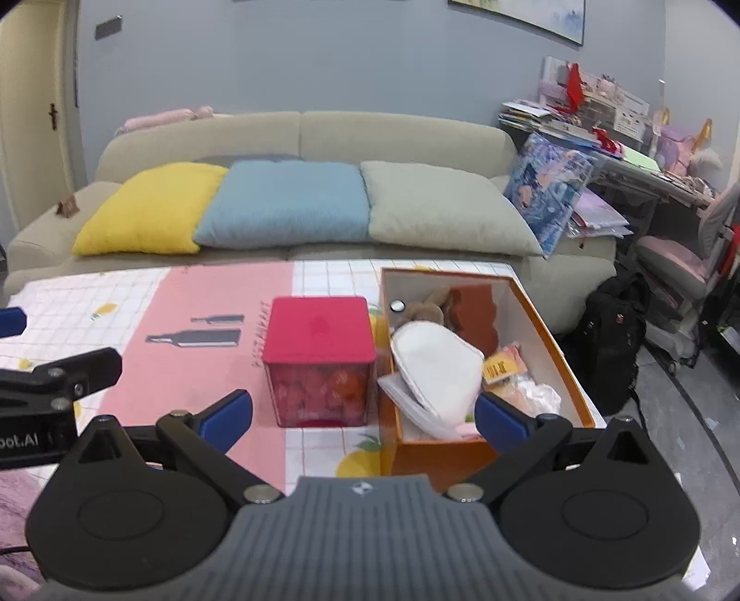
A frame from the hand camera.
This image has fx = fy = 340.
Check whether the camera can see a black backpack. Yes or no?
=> Yes
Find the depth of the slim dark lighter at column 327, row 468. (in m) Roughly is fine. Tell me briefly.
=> I can't see the slim dark lighter here.
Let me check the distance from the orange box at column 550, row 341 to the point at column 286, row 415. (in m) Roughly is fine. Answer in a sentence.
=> distance from the orange box at column 550, row 341 to the point at column 286, row 415 is roughly 0.34 m
